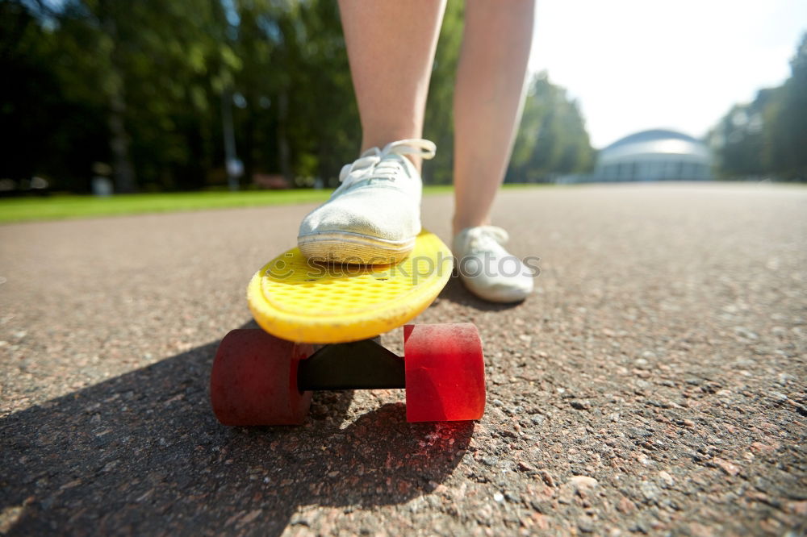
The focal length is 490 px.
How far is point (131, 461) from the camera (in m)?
0.343
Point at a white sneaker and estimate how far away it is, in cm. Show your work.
Pixel: (370, 209)
Edge pixels: (323, 259), (431, 143)
Size in pixels = sqrt((431 - 323)^2 + (259 - 143)^2) = 158 px
Real size: about 13.3 cm
Depth = focal length * real size / size in pixels = 490 * 13.3 / 158 = 41.2 cm
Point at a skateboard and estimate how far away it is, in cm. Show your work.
Pixel: (348, 342)
Edge pixels: (217, 351), (476, 330)
Size in pixels = sqrt((476 - 217)^2 + (351 - 330)^2) = 260 px
Real size: about 19.0 cm
Depth = focal length * real size / size in pixels = 490 * 19.0 / 260 = 35.8 cm
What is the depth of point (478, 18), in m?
0.594
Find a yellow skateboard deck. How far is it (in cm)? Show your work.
Pixel: (347, 293)
Edge pixels: (250, 310), (450, 274)
Size in pixels = sqrt((450 - 250)^2 + (310 - 274)^2) = 203 px
Real size: about 14.2 cm
Depth = focal length * real size / size in pixels = 490 * 14.2 / 203 = 34.3 cm
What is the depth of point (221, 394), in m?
0.349
